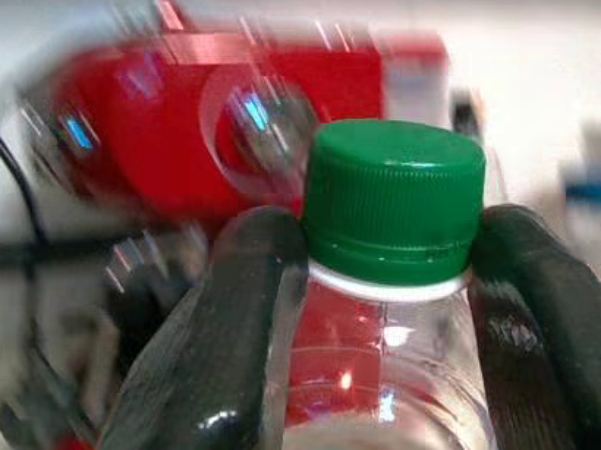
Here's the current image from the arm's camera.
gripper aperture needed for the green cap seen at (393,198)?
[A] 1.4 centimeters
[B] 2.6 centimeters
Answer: B
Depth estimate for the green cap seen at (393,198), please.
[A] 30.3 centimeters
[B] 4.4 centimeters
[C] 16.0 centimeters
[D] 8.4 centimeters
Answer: D
